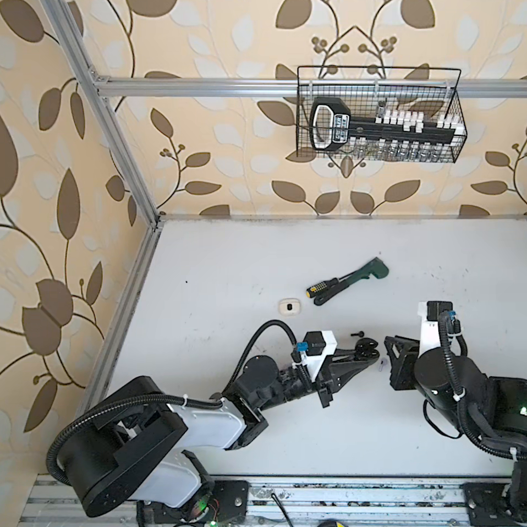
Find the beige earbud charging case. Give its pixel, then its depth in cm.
(286, 307), 100.3 cm
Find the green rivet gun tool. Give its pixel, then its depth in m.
(322, 291), 1.038 m
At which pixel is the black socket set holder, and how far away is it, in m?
(333, 126), 0.848 m
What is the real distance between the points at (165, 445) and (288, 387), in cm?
24.8
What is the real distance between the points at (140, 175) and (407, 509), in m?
1.05
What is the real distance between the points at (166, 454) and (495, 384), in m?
0.42
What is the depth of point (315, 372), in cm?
67.4
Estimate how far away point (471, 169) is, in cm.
112.6
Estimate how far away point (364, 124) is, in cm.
84.6
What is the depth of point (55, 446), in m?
0.42
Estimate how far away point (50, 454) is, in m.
0.42
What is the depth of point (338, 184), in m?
1.17
